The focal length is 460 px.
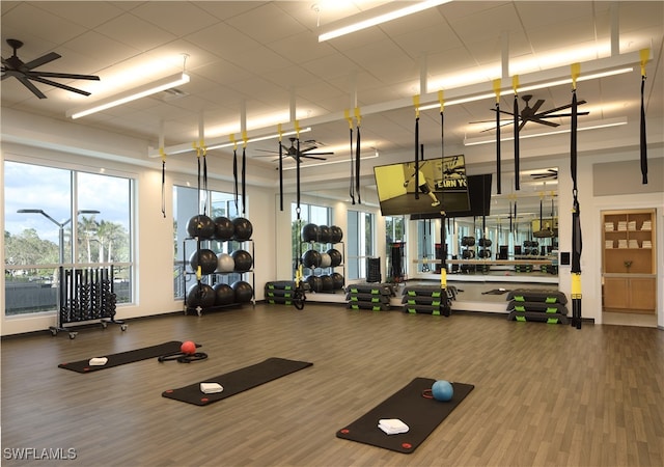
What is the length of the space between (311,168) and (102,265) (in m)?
4.61

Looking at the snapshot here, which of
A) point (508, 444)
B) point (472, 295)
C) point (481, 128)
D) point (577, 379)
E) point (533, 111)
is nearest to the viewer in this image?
point (508, 444)

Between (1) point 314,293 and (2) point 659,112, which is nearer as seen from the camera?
(2) point 659,112

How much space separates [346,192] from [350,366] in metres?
7.94

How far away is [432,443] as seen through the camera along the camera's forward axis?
2.89m

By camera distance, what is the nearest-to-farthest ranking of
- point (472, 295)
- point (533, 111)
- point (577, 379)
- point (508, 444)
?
point (508, 444), point (577, 379), point (533, 111), point (472, 295)

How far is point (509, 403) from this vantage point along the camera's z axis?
142 inches

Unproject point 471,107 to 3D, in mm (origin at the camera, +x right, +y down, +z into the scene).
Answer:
(1952, -1763, 6418)

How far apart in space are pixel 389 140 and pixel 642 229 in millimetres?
4923

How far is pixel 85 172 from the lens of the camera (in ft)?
25.2

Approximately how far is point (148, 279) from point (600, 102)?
783cm

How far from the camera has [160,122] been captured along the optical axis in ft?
23.2

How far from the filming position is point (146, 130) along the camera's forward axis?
7.57 m

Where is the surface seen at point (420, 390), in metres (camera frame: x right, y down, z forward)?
(0.76, 1.35, 3.93)

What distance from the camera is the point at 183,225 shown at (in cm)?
943

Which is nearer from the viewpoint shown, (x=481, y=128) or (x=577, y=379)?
(x=577, y=379)

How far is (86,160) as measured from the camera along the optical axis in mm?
7582

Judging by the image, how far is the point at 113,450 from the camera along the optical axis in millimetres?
2818

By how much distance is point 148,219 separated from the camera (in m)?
8.51

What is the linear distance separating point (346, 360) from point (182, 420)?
2.17 meters

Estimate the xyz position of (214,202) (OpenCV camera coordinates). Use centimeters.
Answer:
(-265, -69, 1034)

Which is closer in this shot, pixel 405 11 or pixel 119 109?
pixel 405 11

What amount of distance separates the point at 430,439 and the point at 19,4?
15.0ft
